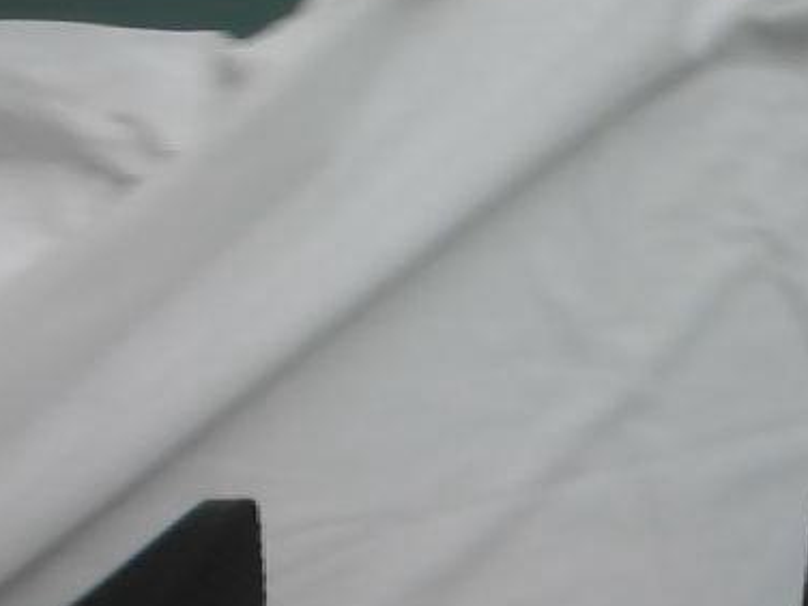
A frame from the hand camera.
> How far should the hand move laterally to line up with the T-shirt near x=561, y=304 in inches? Tell me briefly.
Should be 0.5 inches to the right.
> What's the along-axis gap between the gripper tips and the T-shirt near x=561, y=304 in inches? Tell me briefly.
The T-shirt near x=561, y=304: 10.6 inches.
